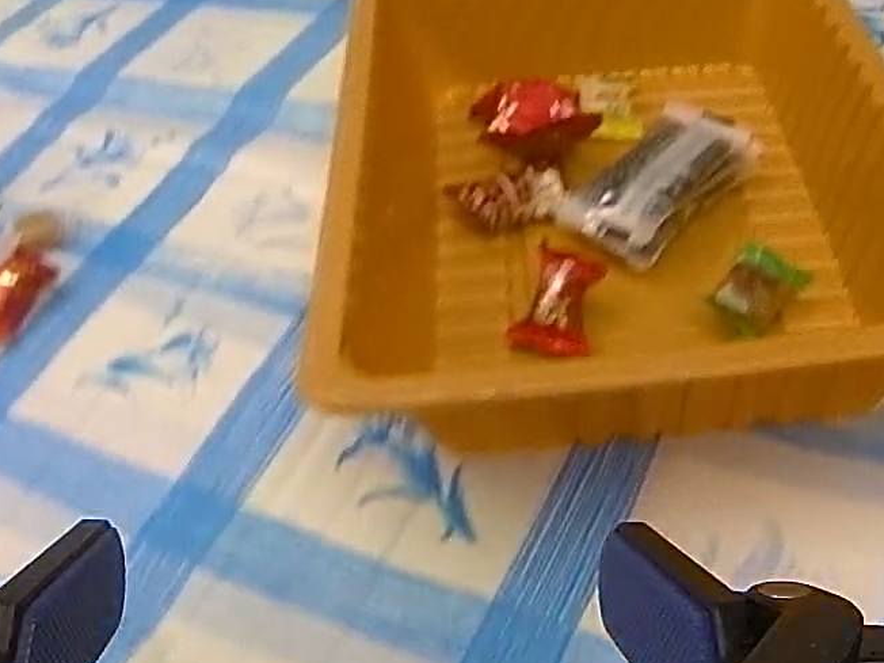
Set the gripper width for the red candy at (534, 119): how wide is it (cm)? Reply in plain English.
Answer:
Side to side, the width of the red candy at (534, 119) is about 4.3 cm.
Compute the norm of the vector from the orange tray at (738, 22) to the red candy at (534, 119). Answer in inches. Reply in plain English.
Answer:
Measured in 3D, the distance from the orange tray at (738, 22) to the red candy at (534, 119) is 5.3 in.
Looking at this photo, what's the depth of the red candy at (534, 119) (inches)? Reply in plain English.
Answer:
The camera sees the red candy at (534, 119) at a depth of 16.1 in.
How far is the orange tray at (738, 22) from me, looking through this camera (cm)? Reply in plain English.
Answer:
The depth of the orange tray at (738, 22) is 45.6 cm.
